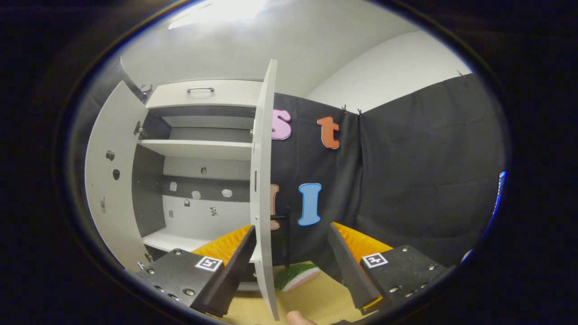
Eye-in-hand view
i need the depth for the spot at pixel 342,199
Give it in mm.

913mm

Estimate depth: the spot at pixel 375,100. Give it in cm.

101.1cm

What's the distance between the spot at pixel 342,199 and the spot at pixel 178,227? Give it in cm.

103.2cm

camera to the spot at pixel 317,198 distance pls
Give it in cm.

88.4cm

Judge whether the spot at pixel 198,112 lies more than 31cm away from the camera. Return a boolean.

true

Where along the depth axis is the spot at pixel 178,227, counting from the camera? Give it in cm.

53.8cm

